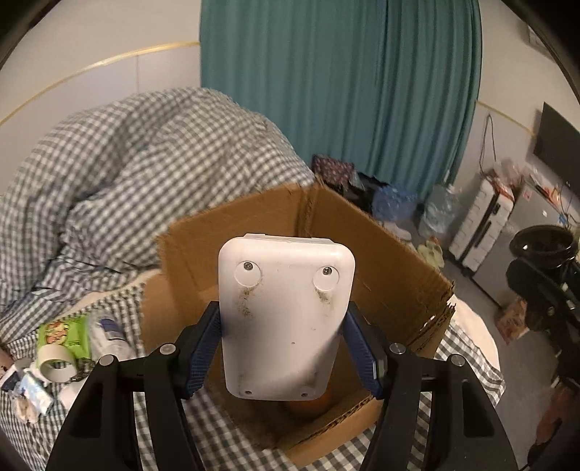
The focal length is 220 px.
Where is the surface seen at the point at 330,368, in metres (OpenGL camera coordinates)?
(0.027, -0.068, -0.110)

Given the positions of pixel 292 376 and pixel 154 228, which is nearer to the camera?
pixel 292 376

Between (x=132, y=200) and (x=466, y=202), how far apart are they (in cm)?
189.9

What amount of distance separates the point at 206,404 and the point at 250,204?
29.0 cm

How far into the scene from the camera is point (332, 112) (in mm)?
1589

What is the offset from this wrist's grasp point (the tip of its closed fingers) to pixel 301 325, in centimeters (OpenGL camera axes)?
(1.0, -0.2, 2.8)

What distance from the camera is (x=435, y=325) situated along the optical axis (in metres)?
0.165

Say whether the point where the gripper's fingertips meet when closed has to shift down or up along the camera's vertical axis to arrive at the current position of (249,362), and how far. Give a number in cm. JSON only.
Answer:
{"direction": "down", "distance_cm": 2.5}

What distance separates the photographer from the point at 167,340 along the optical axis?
0.158 meters

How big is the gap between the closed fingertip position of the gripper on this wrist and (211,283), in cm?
26.5

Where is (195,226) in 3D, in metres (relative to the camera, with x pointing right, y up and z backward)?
(-0.116, 0.029, -0.286)

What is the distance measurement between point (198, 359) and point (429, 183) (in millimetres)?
2131

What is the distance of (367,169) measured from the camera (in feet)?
6.999

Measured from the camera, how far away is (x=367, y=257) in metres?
0.299

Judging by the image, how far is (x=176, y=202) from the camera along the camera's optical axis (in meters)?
0.345

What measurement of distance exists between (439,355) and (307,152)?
1.779m

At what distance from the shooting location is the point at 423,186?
1667mm

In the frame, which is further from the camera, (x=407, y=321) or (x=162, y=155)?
(x=162, y=155)

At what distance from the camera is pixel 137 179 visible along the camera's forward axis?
31.4cm

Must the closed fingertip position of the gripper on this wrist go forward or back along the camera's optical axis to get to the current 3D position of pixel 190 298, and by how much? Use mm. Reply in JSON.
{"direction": "forward", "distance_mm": 135}

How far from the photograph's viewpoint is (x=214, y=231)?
307 millimetres

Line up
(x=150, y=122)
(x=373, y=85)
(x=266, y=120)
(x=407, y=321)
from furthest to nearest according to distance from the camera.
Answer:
(x=373, y=85) > (x=266, y=120) > (x=150, y=122) > (x=407, y=321)

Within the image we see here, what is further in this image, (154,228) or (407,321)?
(154,228)

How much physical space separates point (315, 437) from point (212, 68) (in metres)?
1.436

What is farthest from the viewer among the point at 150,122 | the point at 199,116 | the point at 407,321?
the point at 199,116

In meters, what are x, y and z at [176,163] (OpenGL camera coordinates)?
(-0.183, 0.147, -0.340)

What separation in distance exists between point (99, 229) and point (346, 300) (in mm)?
391
